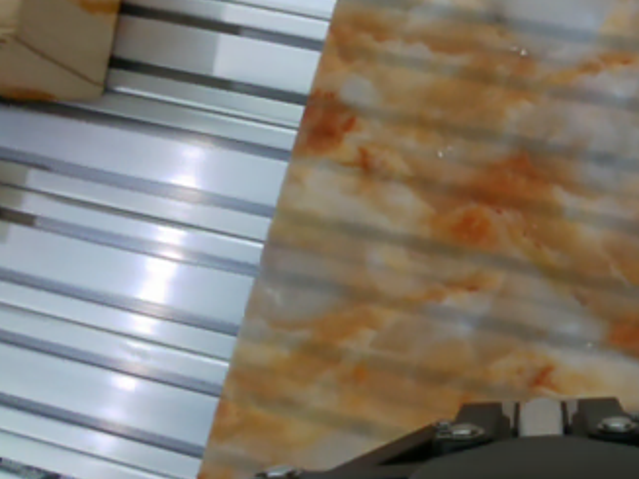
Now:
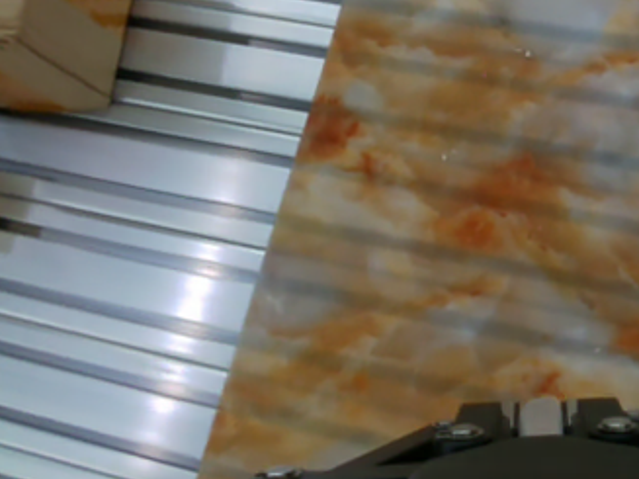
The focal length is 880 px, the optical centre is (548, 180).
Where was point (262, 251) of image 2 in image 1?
[260, 243]
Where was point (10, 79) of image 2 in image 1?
[5, 73]
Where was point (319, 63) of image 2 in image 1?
[314, 56]
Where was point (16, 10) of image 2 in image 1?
[13, 9]
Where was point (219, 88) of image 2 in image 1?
[212, 79]
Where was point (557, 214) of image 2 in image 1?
[552, 212]
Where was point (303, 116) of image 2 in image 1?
[299, 109]
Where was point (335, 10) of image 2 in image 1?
[329, 3]
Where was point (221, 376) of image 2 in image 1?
[221, 366]
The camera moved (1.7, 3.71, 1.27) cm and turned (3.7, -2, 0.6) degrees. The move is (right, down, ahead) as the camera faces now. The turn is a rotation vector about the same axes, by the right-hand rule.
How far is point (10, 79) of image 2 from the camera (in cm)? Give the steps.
In image 1: (5, 73)
Lens distortion: small
Corrected for the turn = (5, 73) rotated by (-3.7, 2, -0.6) degrees = (49, 137)
Shift in y = 137 - 79 = 58 px
Pixels from centre = 137 - 180 = -43 px
Depth = (focal length * move down - pixels from centre * move ahead) / shift = (880 * 3.71 - (-43) * 1.27) / 58 = (3264.8 - (-54.61)) / 58 = 3319.41 / 58 = 57.2 cm
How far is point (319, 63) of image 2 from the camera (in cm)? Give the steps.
In image 1: (314, 56)
Lens distortion: small
Corrected for the turn = (314, 56) rotated by (-3.7, 2, -0.6) degrees = (347, 117)
Shift in y = 117 - 63 = 54 px
Pixels from centre = 117 - 180 = -63 px
Depth = (focal length * move down - pixels from centre * move ahead) / shift = (880 * 3.71 - (-63) * 1.27) / 54 = (3264.8 - (-80.01)) / 54 = 3344.81 / 54 = 61.9 cm
